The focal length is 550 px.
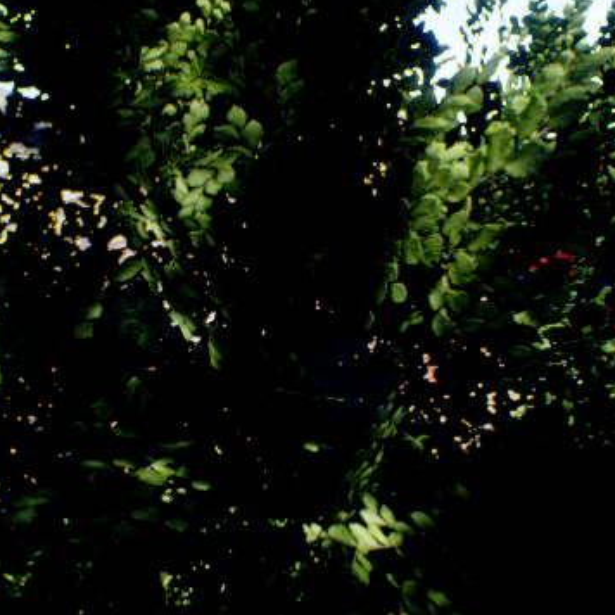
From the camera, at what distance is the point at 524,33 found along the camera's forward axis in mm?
3115

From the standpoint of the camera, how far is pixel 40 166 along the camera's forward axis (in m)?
1.63

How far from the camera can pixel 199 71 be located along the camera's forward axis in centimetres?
186

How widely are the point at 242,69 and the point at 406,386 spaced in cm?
156

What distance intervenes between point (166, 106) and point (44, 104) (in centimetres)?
41

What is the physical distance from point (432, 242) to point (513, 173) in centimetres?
27

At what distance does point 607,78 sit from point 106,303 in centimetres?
184

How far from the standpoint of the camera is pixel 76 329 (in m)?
1.27

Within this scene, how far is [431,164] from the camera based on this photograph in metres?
1.50

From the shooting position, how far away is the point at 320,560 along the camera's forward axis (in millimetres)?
2315

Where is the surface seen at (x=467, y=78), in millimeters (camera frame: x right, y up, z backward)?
(328, 483, -1294)

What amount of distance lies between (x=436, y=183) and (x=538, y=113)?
298 mm

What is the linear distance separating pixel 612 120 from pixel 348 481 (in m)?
1.43

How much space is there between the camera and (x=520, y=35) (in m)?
3.08

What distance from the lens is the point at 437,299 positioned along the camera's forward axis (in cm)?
146

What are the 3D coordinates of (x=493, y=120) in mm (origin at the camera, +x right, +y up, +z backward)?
(810, 831, -2734)

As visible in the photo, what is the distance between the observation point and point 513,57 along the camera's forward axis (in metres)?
2.00

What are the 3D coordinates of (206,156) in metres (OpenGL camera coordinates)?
(-0.27, 0.39, -1.45)
